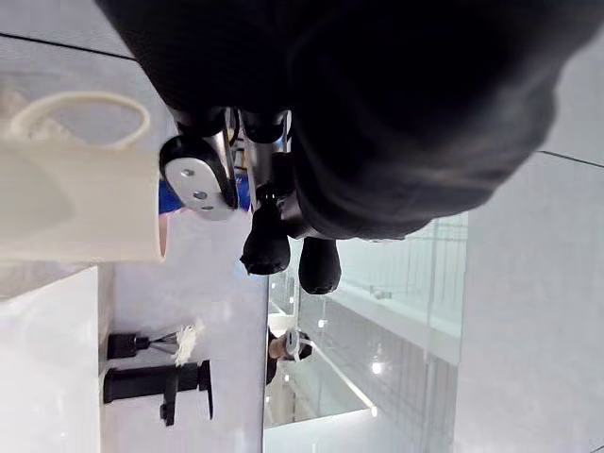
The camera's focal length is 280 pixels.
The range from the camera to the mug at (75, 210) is 133 millimeters.
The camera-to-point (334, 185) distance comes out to 65 millimeters.
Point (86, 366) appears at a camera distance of 388 millimeters.
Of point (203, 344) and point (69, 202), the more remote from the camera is point (203, 344).
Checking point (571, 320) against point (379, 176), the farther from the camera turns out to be point (571, 320).
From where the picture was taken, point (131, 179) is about 137 millimeters away.
